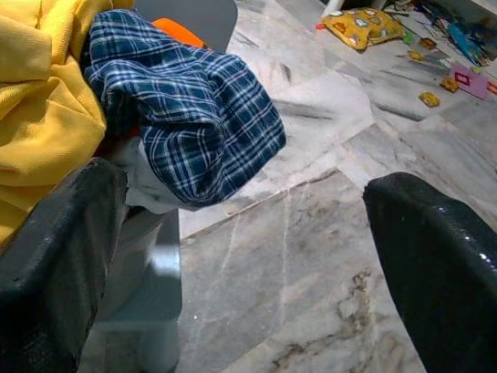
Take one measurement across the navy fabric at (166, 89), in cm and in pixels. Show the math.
Real span ≈ 16.7 cm
Edge pixels: (93, 23), (256, 172)
Apparent span = √((256 − 93)² + (172 − 23)²) = 221 px
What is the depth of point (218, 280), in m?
0.869
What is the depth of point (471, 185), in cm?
120.8
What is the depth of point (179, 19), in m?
0.473
